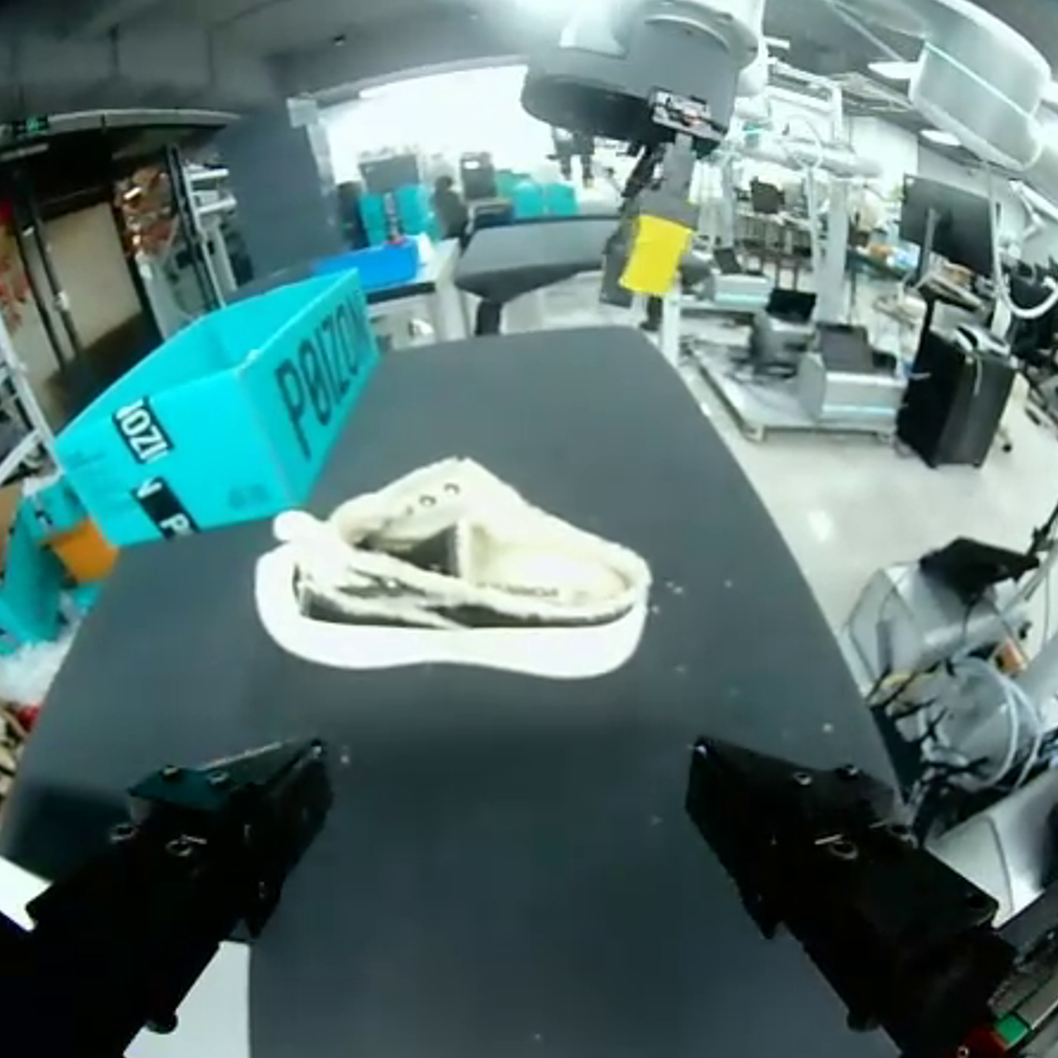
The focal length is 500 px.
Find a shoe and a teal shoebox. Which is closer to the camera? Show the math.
Shoe: pixel (509, 593), depth ≈ 30.9 cm
Teal shoebox: pixel (215, 433), depth ≈ 38.4 cm
Depths: 30.9 < 38.4
Closer: shoe
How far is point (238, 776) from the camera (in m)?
0.074
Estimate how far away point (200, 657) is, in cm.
34.2
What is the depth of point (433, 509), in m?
0.300
